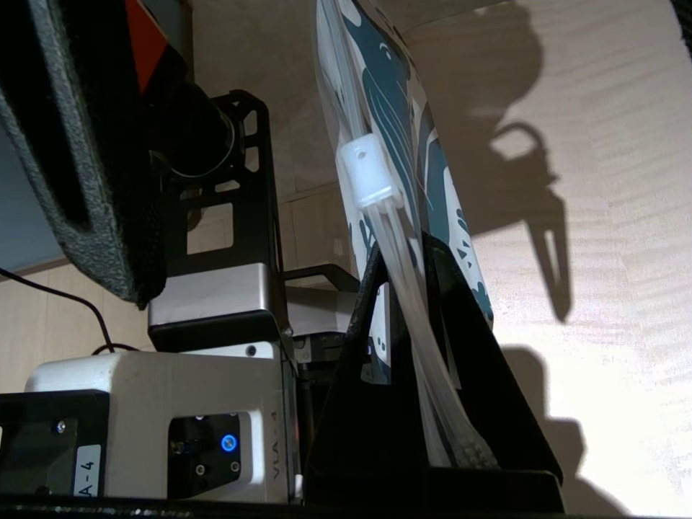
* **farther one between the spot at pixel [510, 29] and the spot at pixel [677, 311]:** The spot at pixel [510, 29].
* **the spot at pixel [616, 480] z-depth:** 24.3 centimeters.
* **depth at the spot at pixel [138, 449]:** 26.6 centimeters.
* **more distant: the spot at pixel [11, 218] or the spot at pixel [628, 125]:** The spot at pixel [11, 218].
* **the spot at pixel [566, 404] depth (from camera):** 26.1 centimeters.
